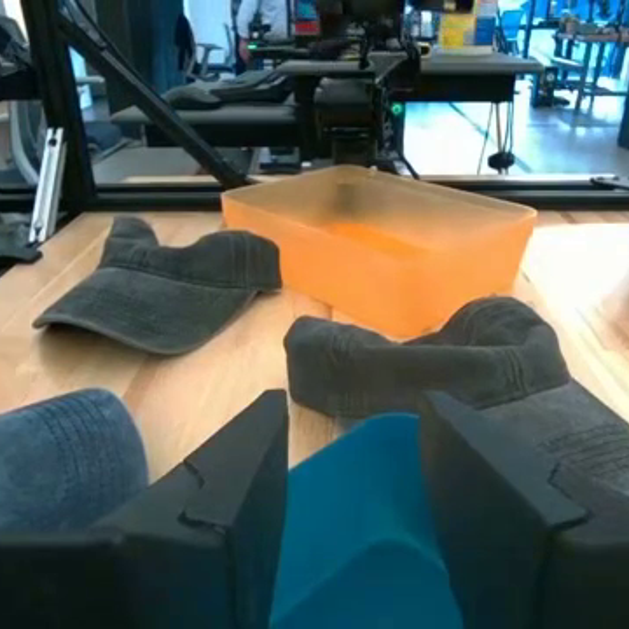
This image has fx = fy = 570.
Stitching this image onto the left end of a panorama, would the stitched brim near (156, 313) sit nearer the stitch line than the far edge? no
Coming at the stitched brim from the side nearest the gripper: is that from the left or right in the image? right
